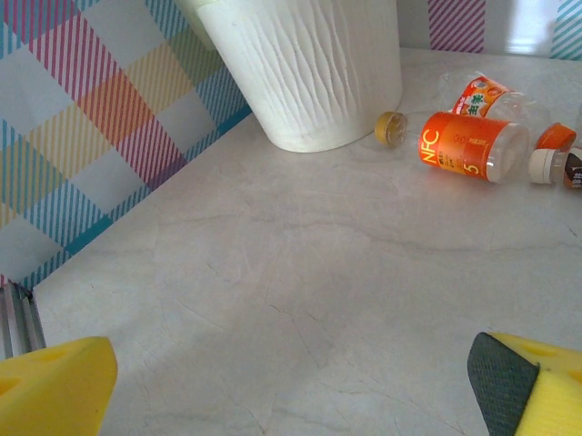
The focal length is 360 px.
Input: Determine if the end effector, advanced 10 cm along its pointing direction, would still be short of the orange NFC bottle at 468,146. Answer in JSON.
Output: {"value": true}
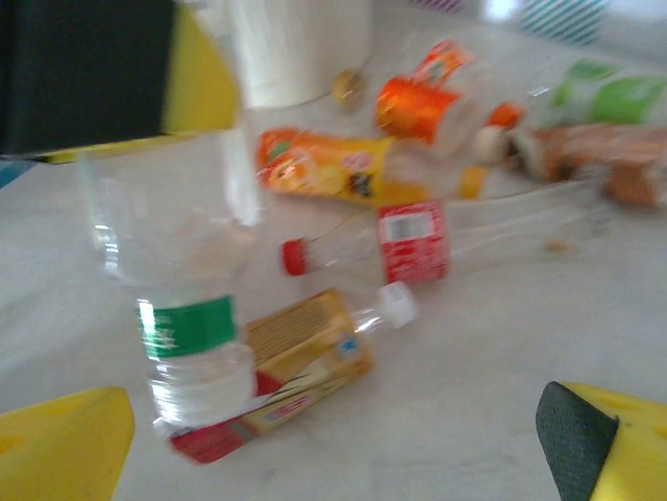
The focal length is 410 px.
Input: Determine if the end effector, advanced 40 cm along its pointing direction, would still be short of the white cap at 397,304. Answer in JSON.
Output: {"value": false}
